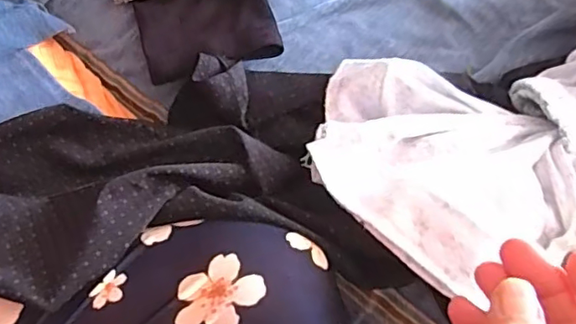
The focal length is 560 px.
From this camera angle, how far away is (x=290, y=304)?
31.7 centimetres

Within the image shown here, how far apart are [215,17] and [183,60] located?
0.052 meters

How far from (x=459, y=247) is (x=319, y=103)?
152 mm

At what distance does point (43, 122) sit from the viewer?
0.382 m

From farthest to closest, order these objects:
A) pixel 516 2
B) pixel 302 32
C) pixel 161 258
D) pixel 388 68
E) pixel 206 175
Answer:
pixel 516 2, pixel 302 32, pixel 388 68, pixel 206 175, pixel 161 258

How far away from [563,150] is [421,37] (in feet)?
0.613

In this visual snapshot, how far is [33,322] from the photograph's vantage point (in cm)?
31.0

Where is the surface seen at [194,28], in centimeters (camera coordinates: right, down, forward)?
(-8.0, -11.4, 46.2)

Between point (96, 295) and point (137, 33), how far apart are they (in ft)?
0.800

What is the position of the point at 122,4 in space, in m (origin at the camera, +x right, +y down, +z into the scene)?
(-0.147, -0.140, 0.472)

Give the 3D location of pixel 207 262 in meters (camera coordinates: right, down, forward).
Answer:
(-0.047, 0.056, 0.321)

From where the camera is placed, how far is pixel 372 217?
345 mm

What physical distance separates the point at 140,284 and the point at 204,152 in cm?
10.9

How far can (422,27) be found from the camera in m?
0.506

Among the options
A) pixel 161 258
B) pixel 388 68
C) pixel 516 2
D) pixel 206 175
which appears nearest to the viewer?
pixel 161 258

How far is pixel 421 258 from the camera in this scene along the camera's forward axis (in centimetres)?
33.4

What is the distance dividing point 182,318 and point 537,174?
0.721 ft

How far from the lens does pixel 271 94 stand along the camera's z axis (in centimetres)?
43.6

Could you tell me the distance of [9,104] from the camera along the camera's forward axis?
41.7 centimetres

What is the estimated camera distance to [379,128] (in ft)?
1.232

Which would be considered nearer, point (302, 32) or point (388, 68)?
point (388, 68)

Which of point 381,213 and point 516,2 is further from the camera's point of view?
point 516,2

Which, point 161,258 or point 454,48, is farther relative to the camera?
point 454,48
